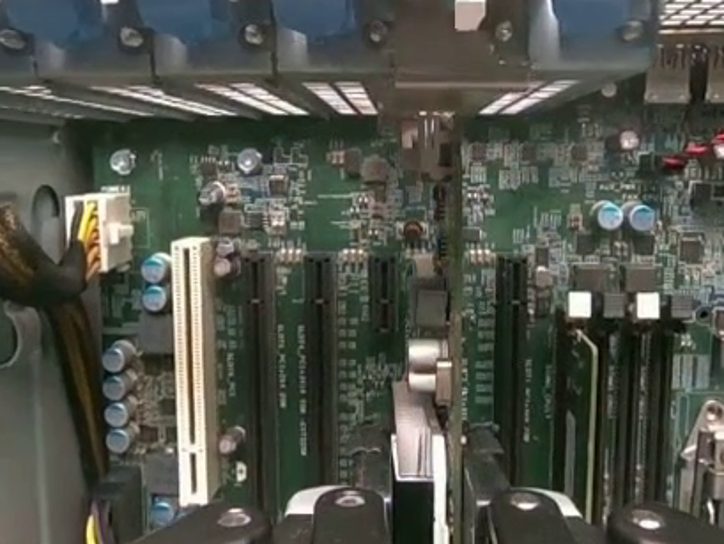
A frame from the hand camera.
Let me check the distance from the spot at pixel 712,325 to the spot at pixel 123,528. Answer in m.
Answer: 0.199
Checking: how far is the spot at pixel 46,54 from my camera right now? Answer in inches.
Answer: 4.5
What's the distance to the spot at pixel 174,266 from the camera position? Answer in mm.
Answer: 216
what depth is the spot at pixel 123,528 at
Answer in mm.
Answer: 225
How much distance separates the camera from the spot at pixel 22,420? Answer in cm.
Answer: 20.6
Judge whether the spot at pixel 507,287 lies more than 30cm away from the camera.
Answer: Nope
